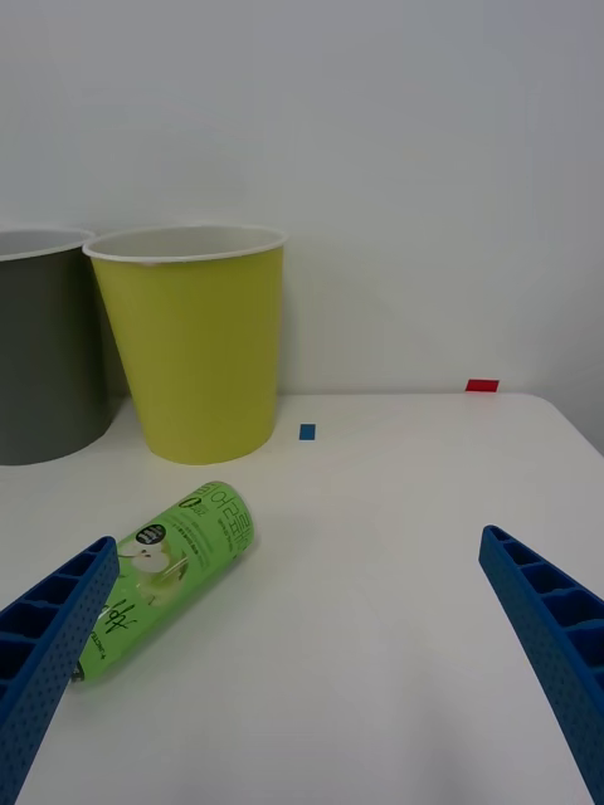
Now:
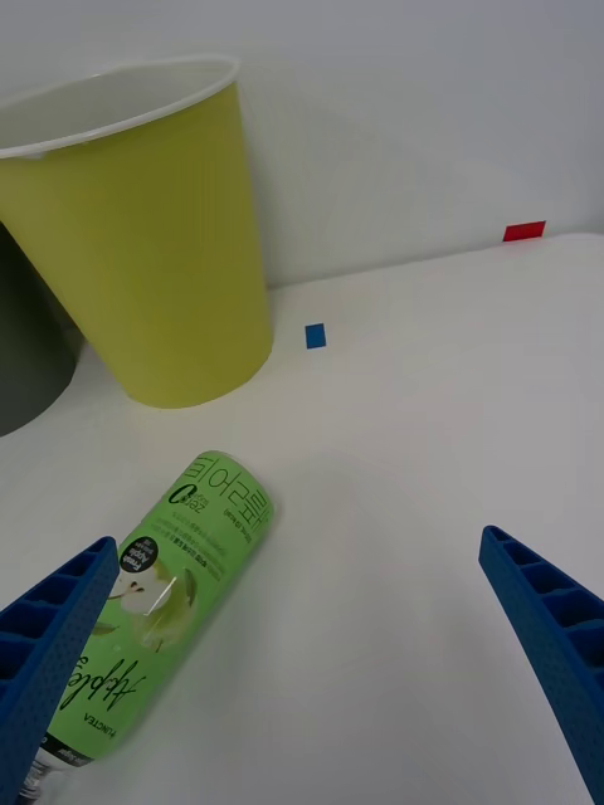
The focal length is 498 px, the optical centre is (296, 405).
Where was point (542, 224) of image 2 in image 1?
[497, 382]
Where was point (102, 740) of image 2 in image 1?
[96, 656]
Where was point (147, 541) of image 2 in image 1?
[158, 527]
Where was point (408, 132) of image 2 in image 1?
[398, 299]
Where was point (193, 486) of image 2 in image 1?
[198, 498]
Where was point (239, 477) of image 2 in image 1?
[234, 499]
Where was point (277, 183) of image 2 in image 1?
[298, 317]
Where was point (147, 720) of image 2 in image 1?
[124, 668]
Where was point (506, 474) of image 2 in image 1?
[435, 543]
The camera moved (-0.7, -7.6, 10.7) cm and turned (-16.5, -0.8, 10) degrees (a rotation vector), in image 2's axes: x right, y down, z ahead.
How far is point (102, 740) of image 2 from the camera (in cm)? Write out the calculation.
Match in image 1: (96, 656)
Lens distortion: small
Corrected for the turn = (96, 656) rotated by (16.5, 0.8, -10) degrees = (153, 521)
Parallax in y = 521 − 740 = -219 px
Pixels from centre = 521 − 405 = 116 px
Depth = (focal length × move down − pixels from centre × move ahead) ÷ parallax = (498 × (-7.6) − 116 × 10.7) ÷ (-219) = (-3784.8 − 1241.2) ÷ (-219) = -5026 ÷ (-219) = 22.9 cm
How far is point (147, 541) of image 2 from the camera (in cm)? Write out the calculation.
Match in image 1: (158, 527)
Lens distortion: small
Corrected for the turn = (158, 527) rotated by (16.5, 0.8, -10) degrees = (180, 402)
Parallax in y = 402 − 541 = -139 px
Pixels from centre = 402 − 405 = -3 px
Depth = (focal length × move down − pixels from centre × move ahead) ÷ parallax = (498 × (-7.6) − (-3) × 10.7) ÷ (-139) = (-3784.8 − (-32.1)) ÷ (-139) = -3752.7 ÷ (-139) = 27.0 cm
